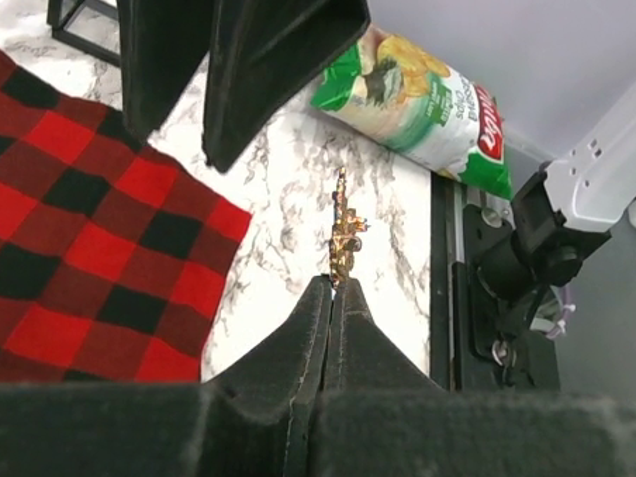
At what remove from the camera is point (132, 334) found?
378 mm

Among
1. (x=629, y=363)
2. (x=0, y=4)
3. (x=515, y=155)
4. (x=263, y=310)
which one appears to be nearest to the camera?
(x=263, y=310)

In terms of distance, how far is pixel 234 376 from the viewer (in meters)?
0.083

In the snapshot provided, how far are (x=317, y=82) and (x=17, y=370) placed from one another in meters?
0.442

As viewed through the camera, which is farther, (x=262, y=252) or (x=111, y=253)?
(x=262, y=252)

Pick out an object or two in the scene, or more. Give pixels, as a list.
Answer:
- small golden ornament (345, 235)

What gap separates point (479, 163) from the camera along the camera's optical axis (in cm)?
62.7

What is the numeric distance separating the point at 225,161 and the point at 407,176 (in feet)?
1.526

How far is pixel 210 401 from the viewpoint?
0.127 feet

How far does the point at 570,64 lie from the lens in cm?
70.4

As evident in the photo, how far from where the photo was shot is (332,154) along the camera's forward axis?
0.593m

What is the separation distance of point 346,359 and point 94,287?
0.342 metres

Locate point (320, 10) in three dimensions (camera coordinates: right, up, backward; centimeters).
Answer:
(0.1, 8.2, -19.6)

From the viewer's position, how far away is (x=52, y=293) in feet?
1.238

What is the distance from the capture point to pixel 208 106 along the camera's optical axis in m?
0.177

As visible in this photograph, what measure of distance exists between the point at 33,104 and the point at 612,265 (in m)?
0.710

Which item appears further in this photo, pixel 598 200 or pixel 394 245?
pixel 394 245

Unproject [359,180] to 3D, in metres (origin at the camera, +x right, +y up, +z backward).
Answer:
(0.045, 0.062, -0.590)
